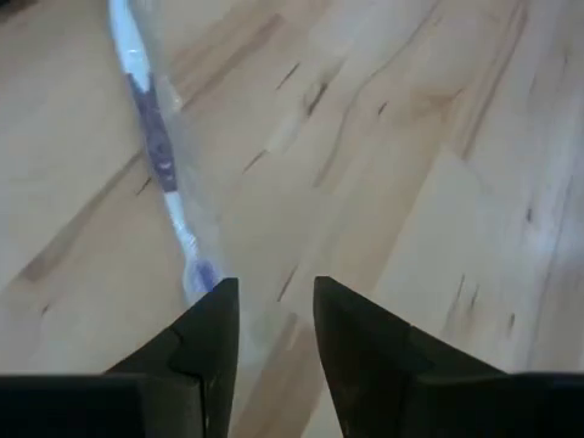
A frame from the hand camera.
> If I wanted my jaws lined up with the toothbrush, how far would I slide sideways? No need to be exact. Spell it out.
Left: three centimetres
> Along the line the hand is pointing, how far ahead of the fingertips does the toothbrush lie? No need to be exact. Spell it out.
Six centimetres
